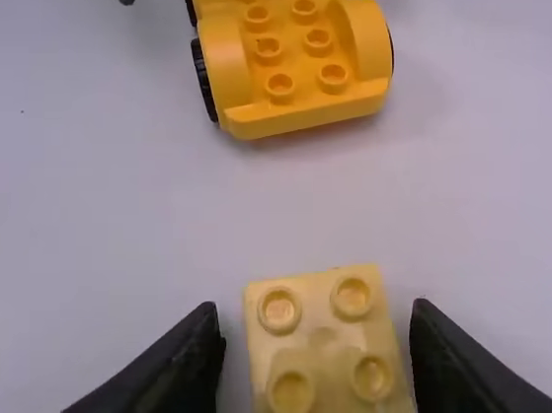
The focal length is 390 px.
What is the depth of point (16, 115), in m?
0.134
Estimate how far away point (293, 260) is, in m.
0.111
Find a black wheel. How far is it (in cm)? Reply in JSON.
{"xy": [197, 53], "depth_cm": 11.7}
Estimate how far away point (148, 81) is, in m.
0.144
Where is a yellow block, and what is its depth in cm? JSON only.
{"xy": [323, 346], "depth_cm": 8.2}
